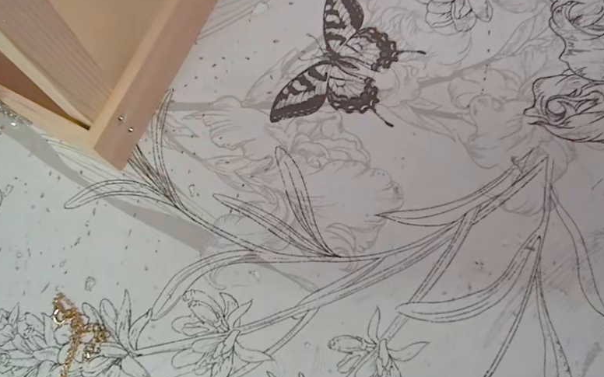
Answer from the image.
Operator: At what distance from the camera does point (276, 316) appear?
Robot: It's 26.4 cm away.
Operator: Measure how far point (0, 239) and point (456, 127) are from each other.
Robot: My estimate is 25.4 cm.
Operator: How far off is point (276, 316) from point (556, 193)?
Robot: I get 15.4 cm.
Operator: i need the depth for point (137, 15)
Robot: It's about 30.9 cm away.
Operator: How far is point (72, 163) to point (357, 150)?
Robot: I get 15.9 cm.
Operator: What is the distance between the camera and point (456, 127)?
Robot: Maybe 28.7 cm.
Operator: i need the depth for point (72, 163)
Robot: I'd say 28.8 cm.
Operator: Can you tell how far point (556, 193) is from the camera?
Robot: Estimated at 27.6 cm.
